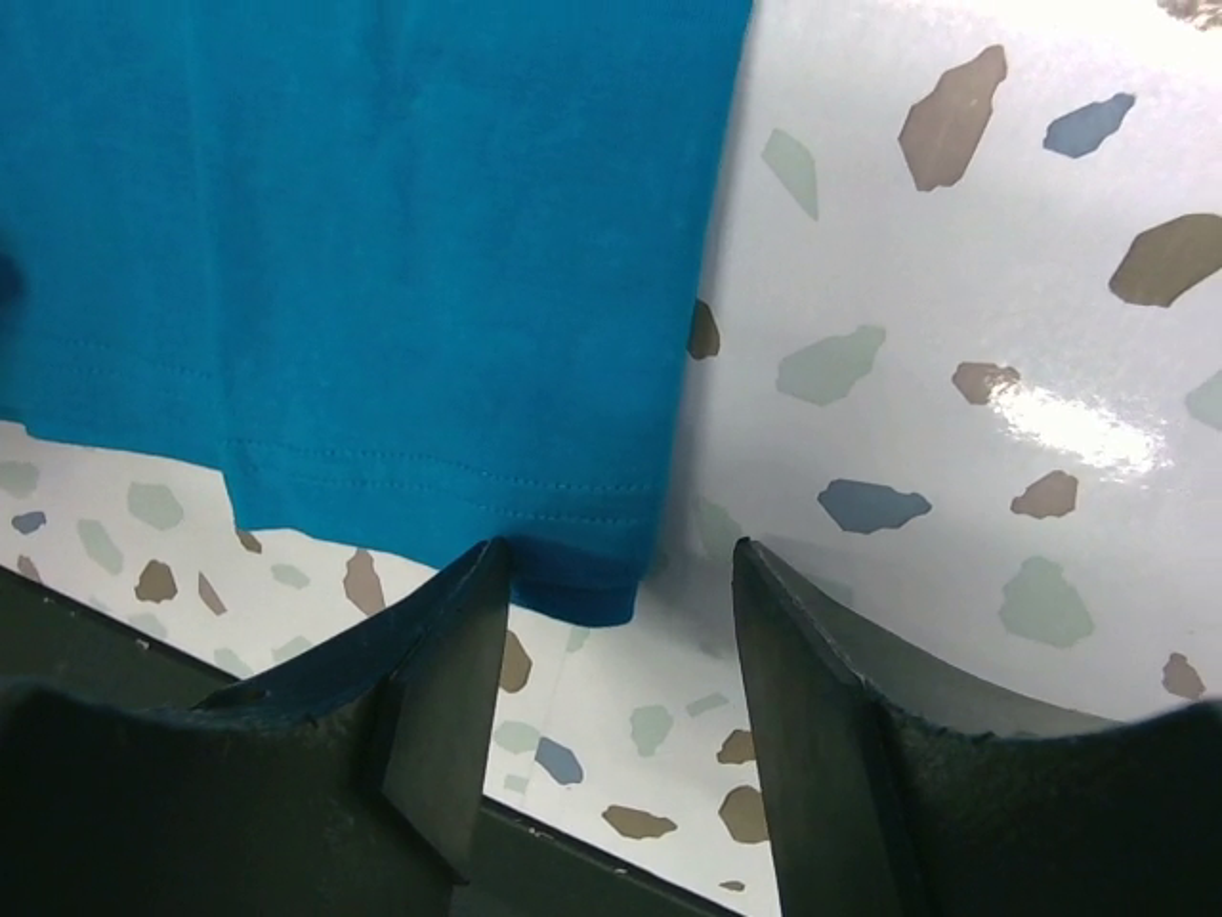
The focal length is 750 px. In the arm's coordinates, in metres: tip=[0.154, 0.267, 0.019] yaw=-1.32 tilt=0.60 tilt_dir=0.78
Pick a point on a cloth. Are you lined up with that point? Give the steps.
Cloth: pixel (358, 256)
Where the gripper would land if lowered straight down: (621, 558)
Error right in the image ≈ -0.054 m
Error up in the image ≈ 0.057 m
Image right, in the arm's axes = (cos(yaw), sin(yaw)) = (cos(-1.32), sin(-1.32)) = (0.248, -0.969)
Image up, in the arm's axes = (-sin(yaw), cos(yaw)) = (0.969, 0.248)
Move = error right × image right + error up × image up = -0.054 × (0.248, -0.969) + 0.057 × (0.969, 0.248) = (0.042, 0.066) m
Target = tip + move = (0.154, 0.267) + (0.042, 0.066) = (0.196, 0.333) m
Distance to move = √(0.042² + 0.066²) = 0.078 m
Lined up (within 0.02 m)? 0.078 ≥ 0.02, so no
